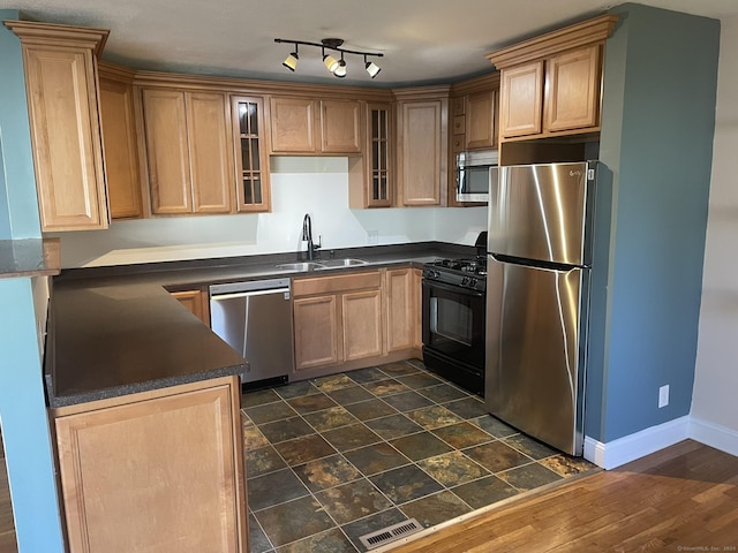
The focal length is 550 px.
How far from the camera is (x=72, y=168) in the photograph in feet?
9.41

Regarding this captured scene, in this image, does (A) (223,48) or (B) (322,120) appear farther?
(B) (322,120)

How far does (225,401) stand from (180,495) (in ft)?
1.19

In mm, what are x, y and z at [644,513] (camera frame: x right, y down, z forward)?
(1299, 1119, 2590)

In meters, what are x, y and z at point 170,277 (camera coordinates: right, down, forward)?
(-1.46, 0.00, 4.03)

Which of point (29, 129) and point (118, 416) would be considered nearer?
point (118, 416)

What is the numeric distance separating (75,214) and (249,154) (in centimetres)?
159

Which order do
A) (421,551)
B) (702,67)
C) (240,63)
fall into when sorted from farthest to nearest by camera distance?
(240,63) > (702,67) > (421,551)

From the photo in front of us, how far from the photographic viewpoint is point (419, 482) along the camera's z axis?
287 cm

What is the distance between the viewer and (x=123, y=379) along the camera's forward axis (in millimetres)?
1820

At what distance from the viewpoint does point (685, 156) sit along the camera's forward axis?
9.84ft

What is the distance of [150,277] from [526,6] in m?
3.02

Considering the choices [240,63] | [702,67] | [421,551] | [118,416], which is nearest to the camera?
[118,416]

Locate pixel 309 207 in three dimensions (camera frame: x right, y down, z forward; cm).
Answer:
(-52, -60, 479)

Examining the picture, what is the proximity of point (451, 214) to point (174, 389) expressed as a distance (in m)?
3.67

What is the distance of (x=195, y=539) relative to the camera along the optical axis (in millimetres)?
1985

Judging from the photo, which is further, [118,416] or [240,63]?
[240,63]

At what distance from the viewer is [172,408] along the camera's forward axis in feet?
6.15

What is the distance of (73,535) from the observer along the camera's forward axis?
5.84 feet

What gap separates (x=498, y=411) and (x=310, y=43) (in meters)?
2.59

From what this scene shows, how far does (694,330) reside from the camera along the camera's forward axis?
325 cm

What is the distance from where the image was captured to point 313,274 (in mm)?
4234

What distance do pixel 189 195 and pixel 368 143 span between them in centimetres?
155
